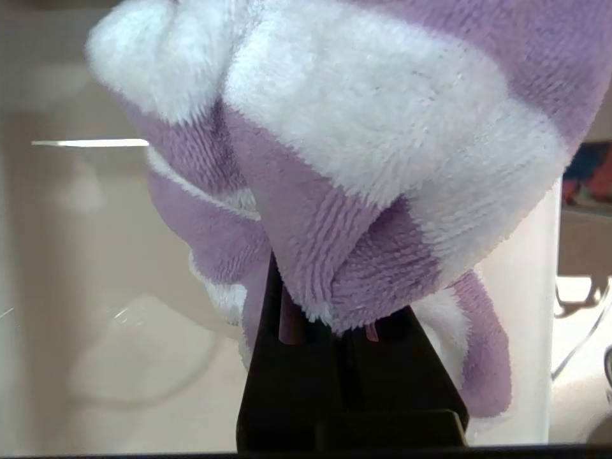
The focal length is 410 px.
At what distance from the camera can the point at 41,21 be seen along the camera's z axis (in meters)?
0.261

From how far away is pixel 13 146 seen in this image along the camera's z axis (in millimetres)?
267

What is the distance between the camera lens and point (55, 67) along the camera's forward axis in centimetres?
26.5

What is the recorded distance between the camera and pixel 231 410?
303mm

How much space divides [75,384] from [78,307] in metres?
0.059

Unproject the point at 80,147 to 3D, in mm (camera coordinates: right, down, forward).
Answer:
(-154, -56, 274)

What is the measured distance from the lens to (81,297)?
0.948 feet

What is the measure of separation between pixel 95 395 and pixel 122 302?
7.6cm

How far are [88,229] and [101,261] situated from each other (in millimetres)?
24

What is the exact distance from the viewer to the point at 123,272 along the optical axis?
0.946 ft

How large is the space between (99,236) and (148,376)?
10.9 cm

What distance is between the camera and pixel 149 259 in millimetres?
288

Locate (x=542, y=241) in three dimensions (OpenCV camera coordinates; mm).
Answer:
(172, 9, 303)

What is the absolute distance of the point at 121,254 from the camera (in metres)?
0.286

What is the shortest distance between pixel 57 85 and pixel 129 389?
22.0cm

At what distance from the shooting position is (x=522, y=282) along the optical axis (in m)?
0.304

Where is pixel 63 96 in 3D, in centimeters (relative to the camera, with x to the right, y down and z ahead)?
(-16.2, -8.9, 26.8)

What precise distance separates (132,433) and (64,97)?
24.7 centimetres
